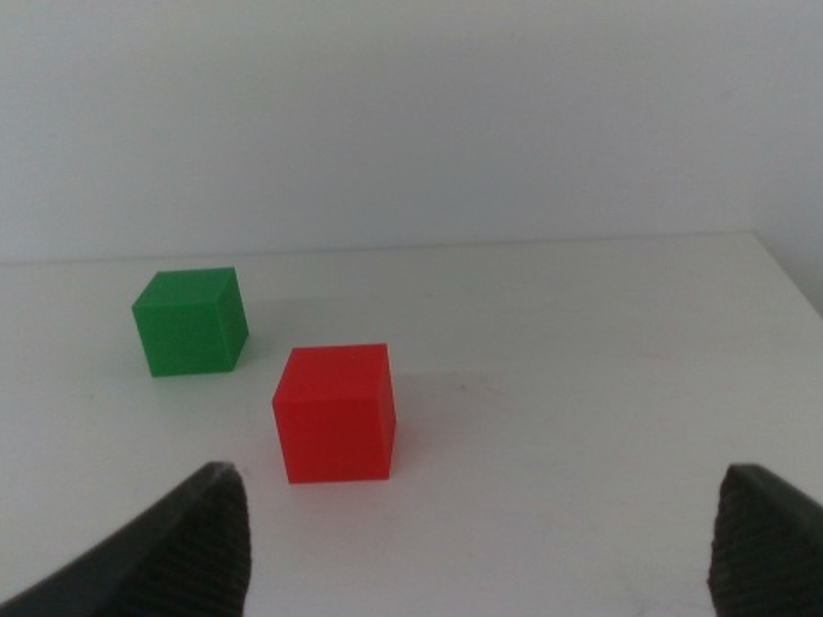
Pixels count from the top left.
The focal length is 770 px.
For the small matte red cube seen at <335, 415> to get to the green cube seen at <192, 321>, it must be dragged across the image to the left.
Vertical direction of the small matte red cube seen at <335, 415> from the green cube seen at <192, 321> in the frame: down
